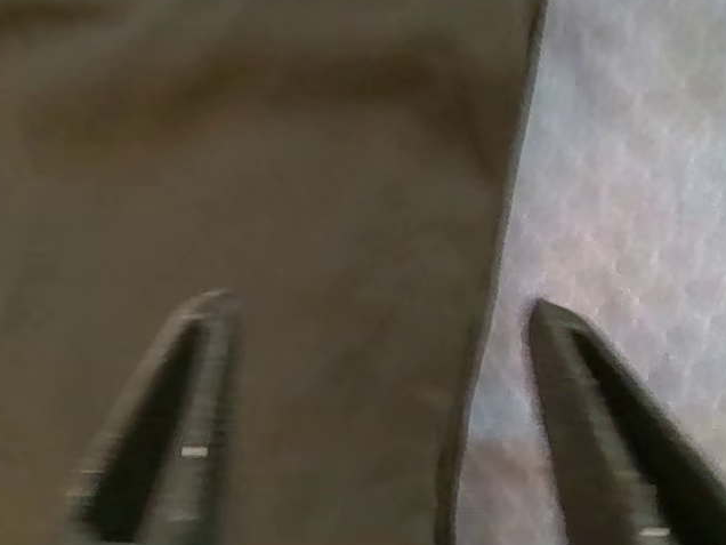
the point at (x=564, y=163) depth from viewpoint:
143 mm
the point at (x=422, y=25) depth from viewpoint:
141 mm
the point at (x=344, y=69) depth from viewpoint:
143 mm
